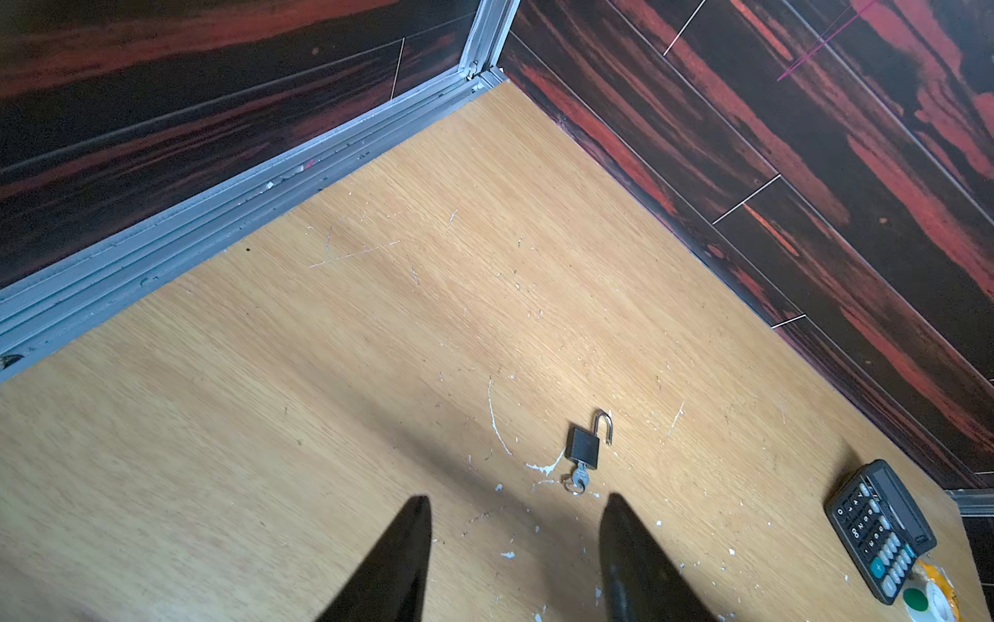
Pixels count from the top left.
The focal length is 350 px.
Prompt: Going sideways, which direction moves the gripper toward the metal rail at (161, 237): right or left?
Response: left

Prompt: Which way, left or right, should the ringed key at (576, 480) be dragged across the image to reach the metal rail at (161, 237)?
Response: left

Prompt: On the screen, which way vertically is the ringed key at (576, 480) from the metal rail at (161, 237)? Up or down?
Response: down

